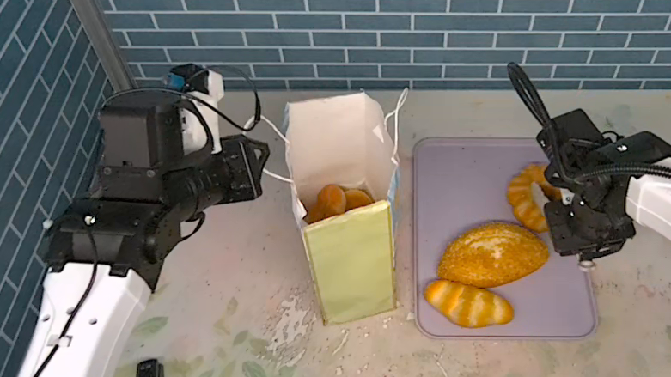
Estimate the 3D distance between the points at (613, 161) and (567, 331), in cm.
39.4
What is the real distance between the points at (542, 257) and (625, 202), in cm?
37.4
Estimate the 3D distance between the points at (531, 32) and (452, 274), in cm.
49.1
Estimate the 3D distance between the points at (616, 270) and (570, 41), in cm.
44.1
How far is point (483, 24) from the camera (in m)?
1.16
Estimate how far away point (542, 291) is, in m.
0.96
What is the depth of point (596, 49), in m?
1.21
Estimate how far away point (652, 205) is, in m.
0.60
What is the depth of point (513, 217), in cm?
104.6
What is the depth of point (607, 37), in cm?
118.3
